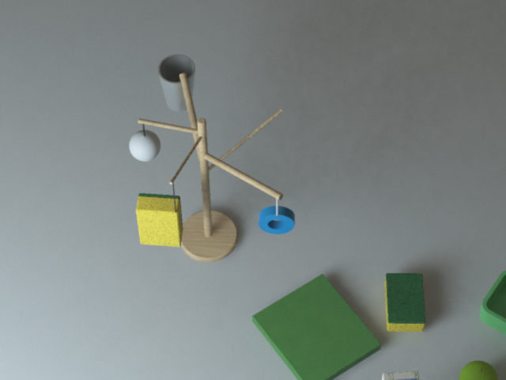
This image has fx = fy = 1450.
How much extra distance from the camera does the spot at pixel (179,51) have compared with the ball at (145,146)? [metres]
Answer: About 0.54 m.
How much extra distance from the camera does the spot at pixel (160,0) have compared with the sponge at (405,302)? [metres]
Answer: About 0.48 m.
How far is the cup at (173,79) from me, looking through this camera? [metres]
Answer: About 2.77 m.
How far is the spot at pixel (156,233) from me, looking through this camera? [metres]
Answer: About 2.62 m.
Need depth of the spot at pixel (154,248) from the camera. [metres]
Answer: About 2.84 m.
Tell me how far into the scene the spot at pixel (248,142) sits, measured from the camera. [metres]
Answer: About 2.98 m.
